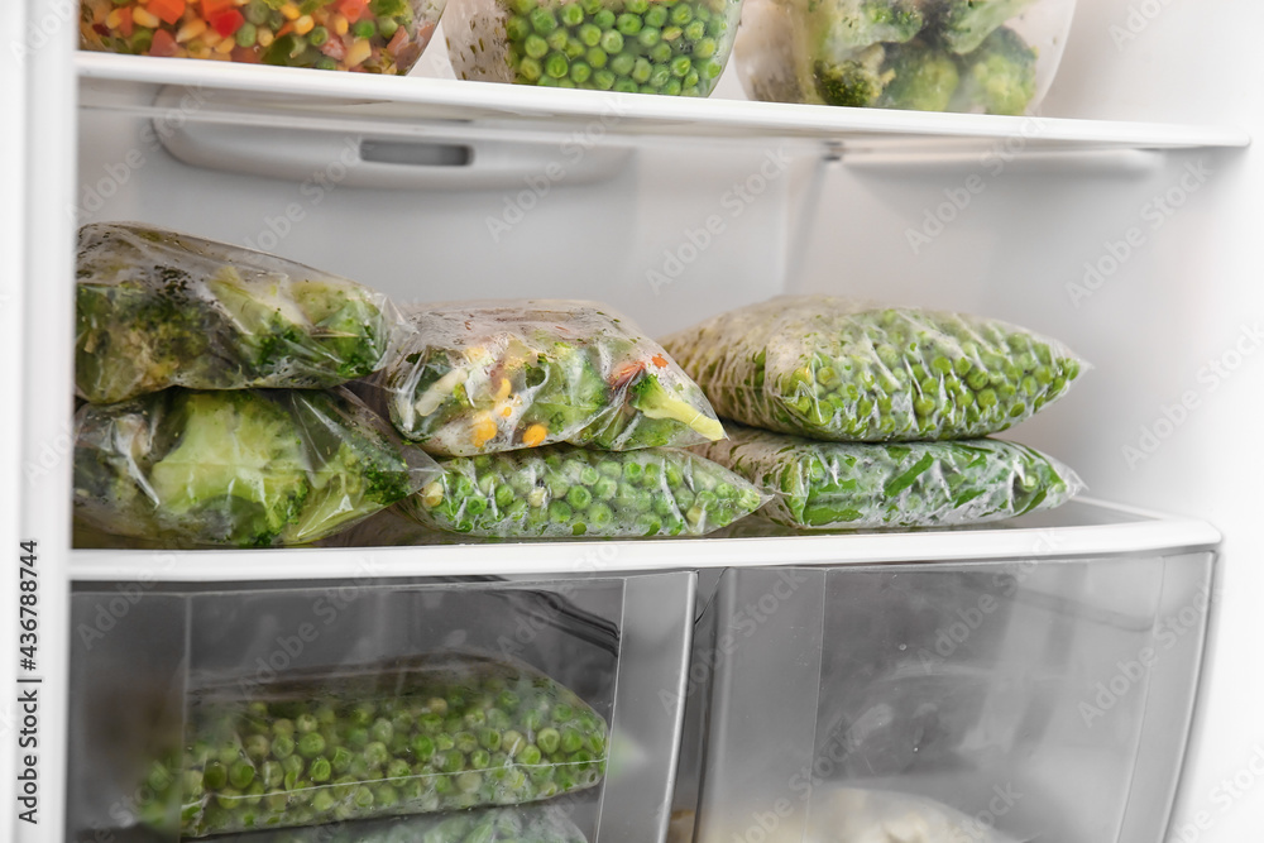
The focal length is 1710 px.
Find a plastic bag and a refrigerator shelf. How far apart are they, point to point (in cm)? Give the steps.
Plastic bag: pixel (872, 372), depth ≈ 79.9 cm
Refrigerator shelf: pixel (588, 114), depth ≈ 70.1 cm
Offset in the image plane ≈ 16.6 cm
Depth offset = 79.9 - 70.1 = 9.8 cm
Total distance = sqrt(offset in the image plane^2 + depth offset^2) = sqrt(16.6^2 + 9.8^2) = 19.3 cm
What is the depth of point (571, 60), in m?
0.75
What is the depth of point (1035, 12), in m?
0.81
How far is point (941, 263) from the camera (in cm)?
94.3
